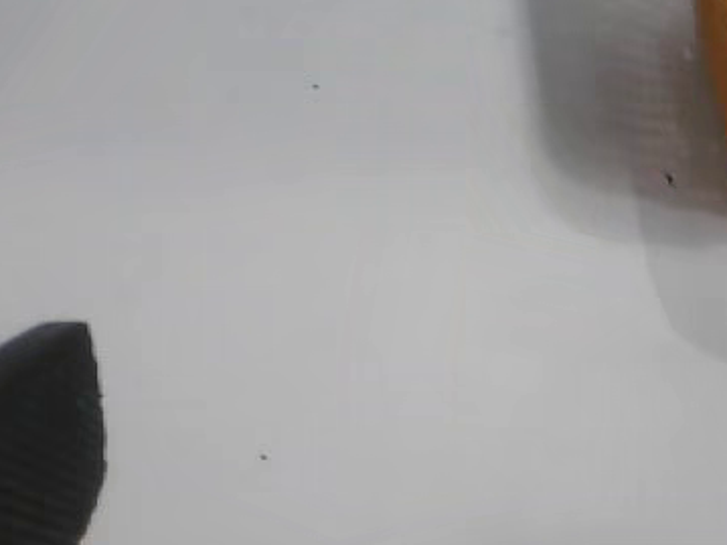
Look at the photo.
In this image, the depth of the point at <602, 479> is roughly 37 centimetres.
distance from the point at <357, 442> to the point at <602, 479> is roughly 9 centimetres
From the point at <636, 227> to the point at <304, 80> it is 16 centimetres.
